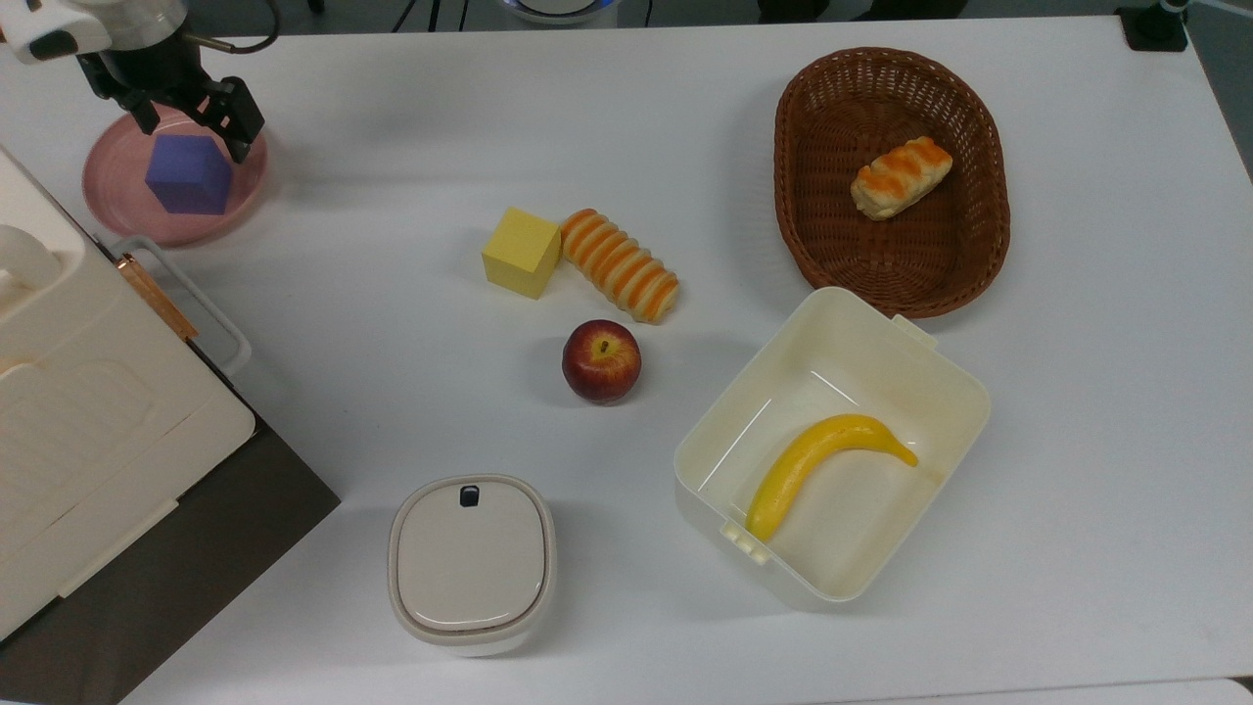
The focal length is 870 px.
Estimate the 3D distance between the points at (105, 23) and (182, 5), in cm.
6.4
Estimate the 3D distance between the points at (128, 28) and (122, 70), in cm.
5.8
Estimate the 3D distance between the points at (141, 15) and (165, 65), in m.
0.06
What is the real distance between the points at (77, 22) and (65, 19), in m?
0.008
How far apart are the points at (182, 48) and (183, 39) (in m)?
0.007
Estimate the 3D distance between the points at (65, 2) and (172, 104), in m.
0.14
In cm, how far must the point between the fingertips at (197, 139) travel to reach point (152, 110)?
4.6
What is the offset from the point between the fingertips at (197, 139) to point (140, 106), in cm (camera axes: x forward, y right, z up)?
-3.1, -3.7, 2.3
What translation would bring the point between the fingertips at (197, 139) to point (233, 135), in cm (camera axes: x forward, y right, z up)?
-4.6, 5.5, -0.8
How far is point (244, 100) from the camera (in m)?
0.76
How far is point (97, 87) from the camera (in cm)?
77.4
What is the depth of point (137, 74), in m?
0.70
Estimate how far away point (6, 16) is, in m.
0.63
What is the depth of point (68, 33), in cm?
63.6
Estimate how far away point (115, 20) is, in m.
0.64
